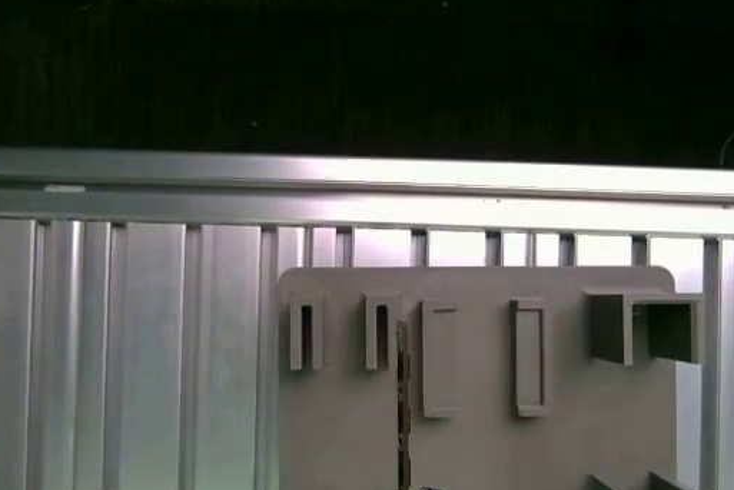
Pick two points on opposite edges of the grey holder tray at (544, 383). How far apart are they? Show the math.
Real size ≈ 20.6 cm
Opposite edges: (279, 437), (674, 437)
Size in the image = 674 − 279 = 395 px
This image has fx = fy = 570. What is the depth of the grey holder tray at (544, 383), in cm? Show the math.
Depth = focal length × real size / size in the image = 570 × 20.6 / 395 = 29.7 cm
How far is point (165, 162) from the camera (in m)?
0.29
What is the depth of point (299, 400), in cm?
29.1
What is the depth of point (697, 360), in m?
0.26
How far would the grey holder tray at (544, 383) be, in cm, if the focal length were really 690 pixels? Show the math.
Depth = focal length × real size / size in the image = 690 × 20.6 / 395 = 36.0 cm
